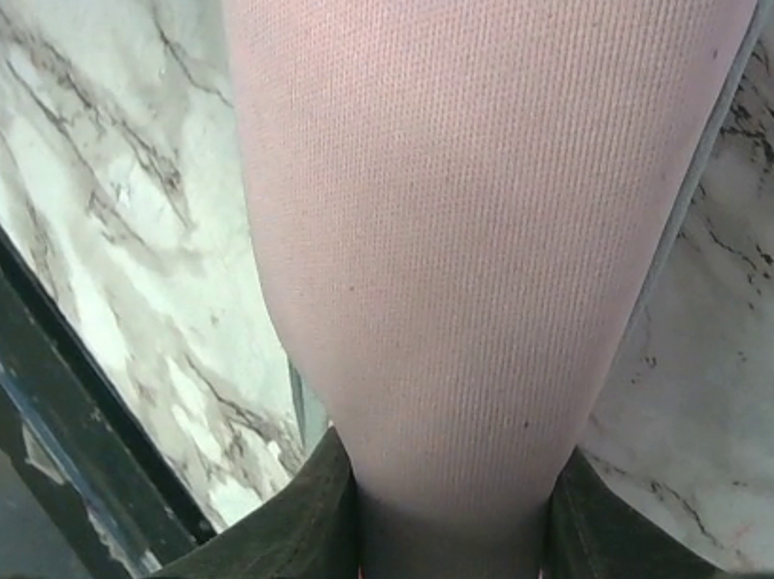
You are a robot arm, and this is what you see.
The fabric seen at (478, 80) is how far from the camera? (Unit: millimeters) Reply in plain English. The distance from the camera to the fabric is 74 mm.
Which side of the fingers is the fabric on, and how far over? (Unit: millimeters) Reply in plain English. Compared with the fingertips, the fabric sits off to the side by 4 mm right.
